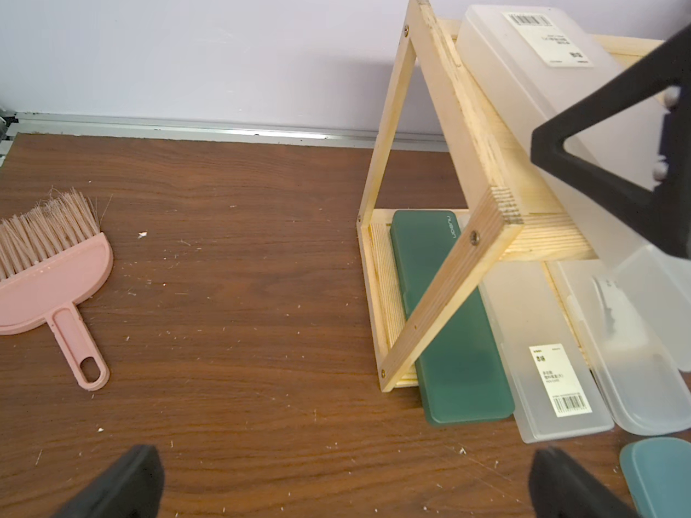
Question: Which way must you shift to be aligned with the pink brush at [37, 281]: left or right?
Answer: Left.

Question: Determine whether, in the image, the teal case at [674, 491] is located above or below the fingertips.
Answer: Below.

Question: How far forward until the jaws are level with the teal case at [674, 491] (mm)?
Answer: ~123mm.

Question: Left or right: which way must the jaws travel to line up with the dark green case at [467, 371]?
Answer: Right.

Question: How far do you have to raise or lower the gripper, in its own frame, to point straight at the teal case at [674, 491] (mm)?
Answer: 229mm down.

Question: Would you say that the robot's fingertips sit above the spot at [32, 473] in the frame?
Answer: Yes.

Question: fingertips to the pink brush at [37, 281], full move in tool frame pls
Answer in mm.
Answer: 283mm to the left, then 98mm down, then 223mm forward.

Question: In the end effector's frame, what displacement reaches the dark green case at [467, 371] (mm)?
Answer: 101mm to the right, then 143mm down, then 165mm forward.

